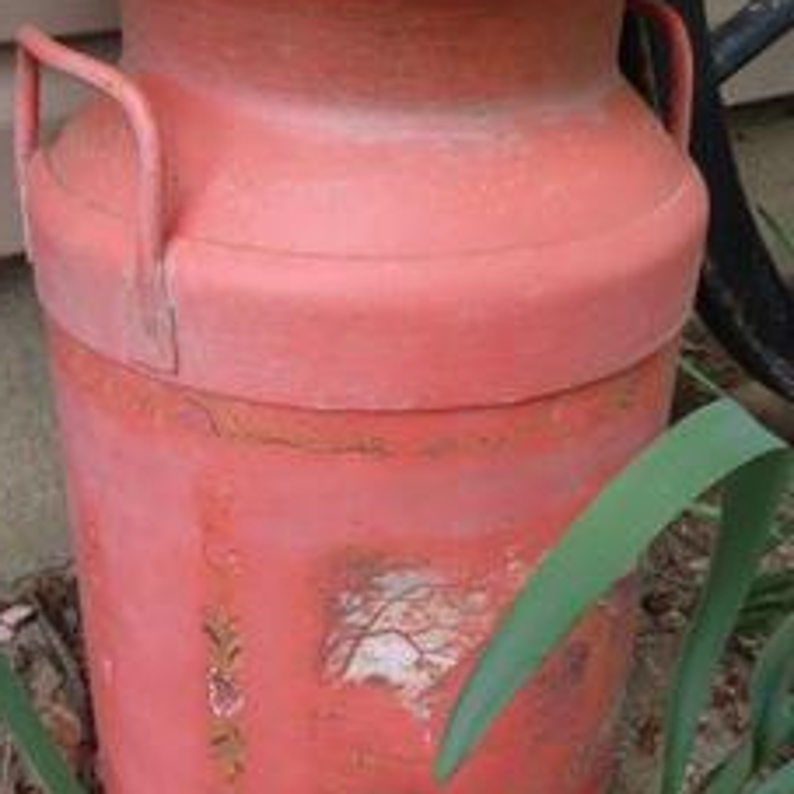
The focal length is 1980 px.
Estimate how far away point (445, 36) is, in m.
0.912
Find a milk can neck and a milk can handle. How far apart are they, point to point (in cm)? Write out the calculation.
Milk can neck: pixel (372, 19), depth ≈ 90.4 cm
Milk can handle: pixel (145, 173), depth ≈ 90.1 cm
Difference in the image plane ≈ 12.5 cm
Depth difference = 90.4 - 90.1 = 0.3 cm
Straight-line distance = √(difference in the image plane² + depth difference²) = √(12.5² + 0.3²) = 12.5 cm
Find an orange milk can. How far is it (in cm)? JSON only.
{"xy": [358, 313], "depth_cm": 89.9}
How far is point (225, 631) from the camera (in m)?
1.004
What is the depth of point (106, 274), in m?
0.948
